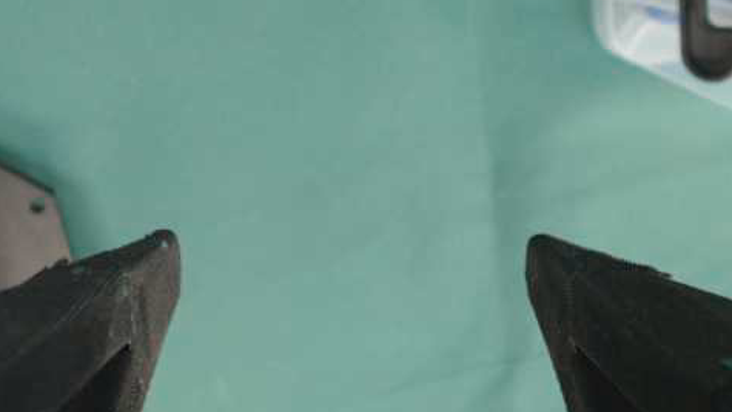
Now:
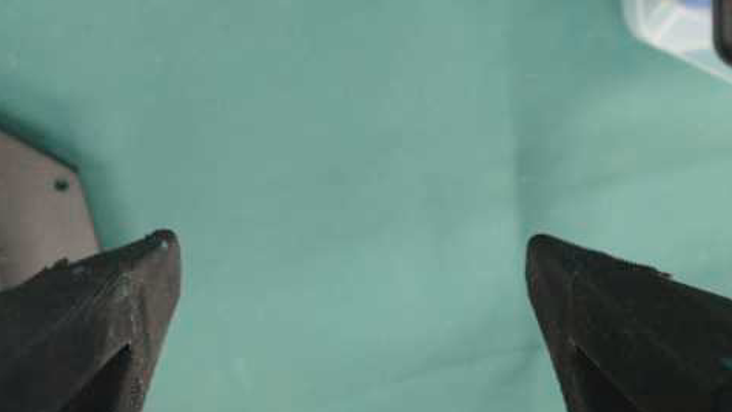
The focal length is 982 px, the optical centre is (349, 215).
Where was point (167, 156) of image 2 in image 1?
[144, 176]
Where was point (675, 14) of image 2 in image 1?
[644, 27]
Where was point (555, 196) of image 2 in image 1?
[532, 209]
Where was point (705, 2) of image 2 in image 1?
[672, 15]
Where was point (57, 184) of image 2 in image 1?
[33, 207]
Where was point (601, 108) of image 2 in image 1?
[575, 121]
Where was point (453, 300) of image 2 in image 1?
[433, 314]
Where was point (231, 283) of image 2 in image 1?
[211, 301]
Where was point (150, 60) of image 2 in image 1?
[125, 81]
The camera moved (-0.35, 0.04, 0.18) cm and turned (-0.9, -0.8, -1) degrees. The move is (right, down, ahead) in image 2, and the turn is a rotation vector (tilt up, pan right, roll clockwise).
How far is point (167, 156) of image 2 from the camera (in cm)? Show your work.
In image 1: (144, 176)
Lens distortion: small
Without the rotation = (144, 176) rotated by (0.9, 0.8, 1) degrees = (159, 157)
Parallax in x = 159 - 167 = -8 px, too small to triangulate
Depth ≈ 40.2 cm
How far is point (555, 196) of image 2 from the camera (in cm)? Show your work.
In image 1: (532, 209)
Lens distortion: small
Without the rotation = (532, 209) rotated by (0.9, 0.8, 1) degrees = (546, 197)
Parallax in x = 546 - 555 = -9 px, too small to triangulate
Depth ≈ 44.8 cm
